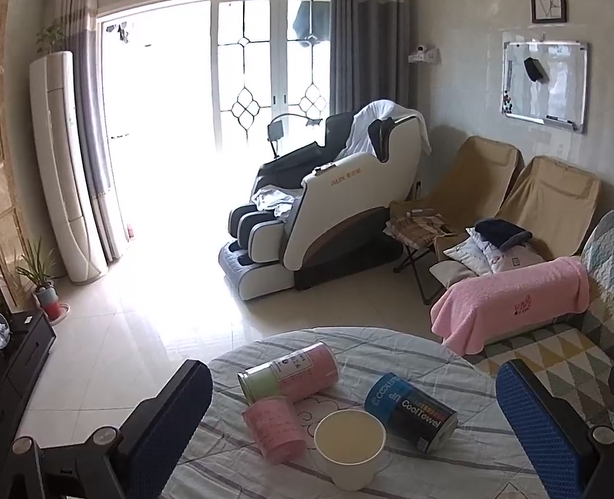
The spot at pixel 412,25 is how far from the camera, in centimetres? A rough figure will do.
That's 238cm.
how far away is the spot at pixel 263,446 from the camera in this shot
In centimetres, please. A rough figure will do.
I'd estimate 36cm.
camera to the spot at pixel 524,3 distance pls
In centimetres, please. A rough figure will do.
Depth: 120cm.
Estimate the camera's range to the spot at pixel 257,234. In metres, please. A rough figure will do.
1.86m.
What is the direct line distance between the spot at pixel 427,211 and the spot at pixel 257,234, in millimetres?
The distance is about 1056mm.
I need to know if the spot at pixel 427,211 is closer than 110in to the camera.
yep
